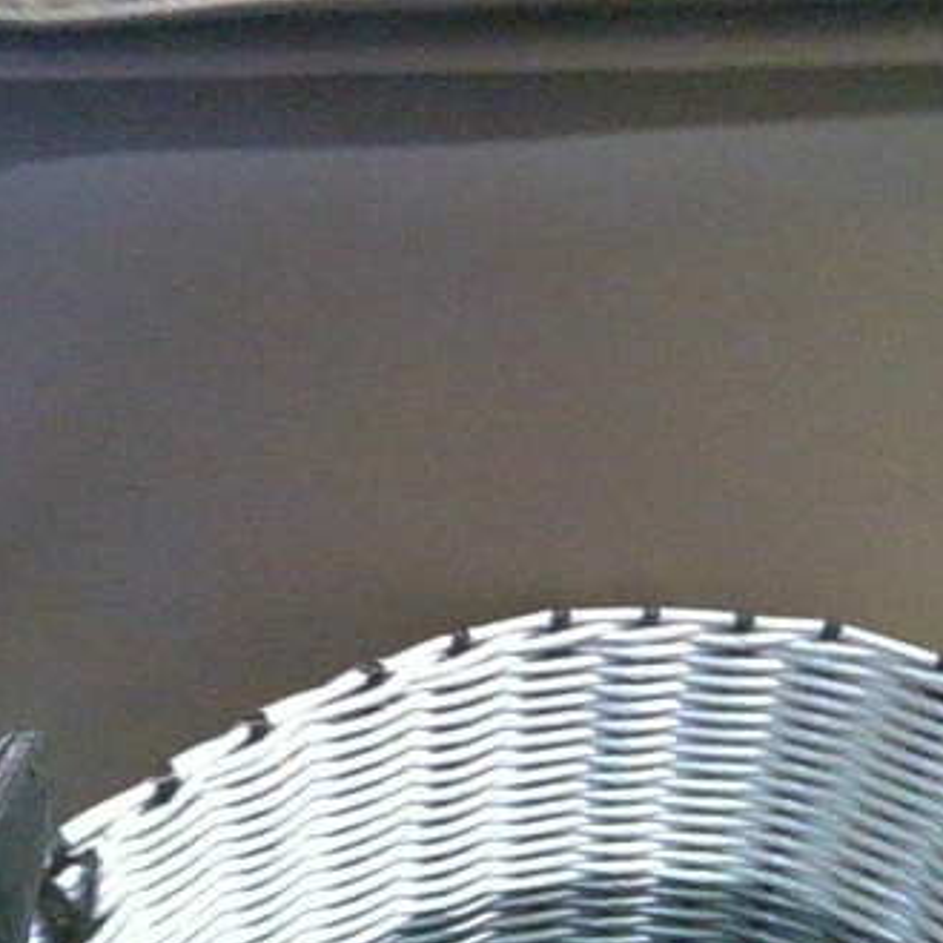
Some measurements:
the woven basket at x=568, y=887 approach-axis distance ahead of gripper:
0.227 m
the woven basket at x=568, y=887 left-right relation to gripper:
right
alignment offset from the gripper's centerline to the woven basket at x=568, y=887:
0.055 m to the right, then 0.281 m down
